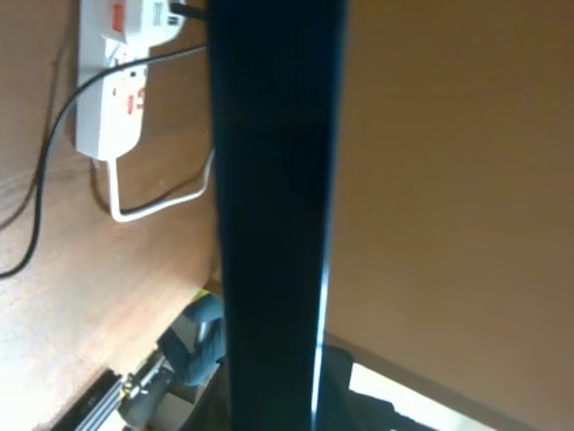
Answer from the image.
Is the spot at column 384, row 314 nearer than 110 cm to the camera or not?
Yes.
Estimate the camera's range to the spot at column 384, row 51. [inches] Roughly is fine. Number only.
25
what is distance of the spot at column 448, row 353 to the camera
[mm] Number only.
794
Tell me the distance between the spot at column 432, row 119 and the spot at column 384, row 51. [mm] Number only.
121
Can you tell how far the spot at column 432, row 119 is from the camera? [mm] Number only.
646
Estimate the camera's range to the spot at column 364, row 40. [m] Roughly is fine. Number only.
0.64
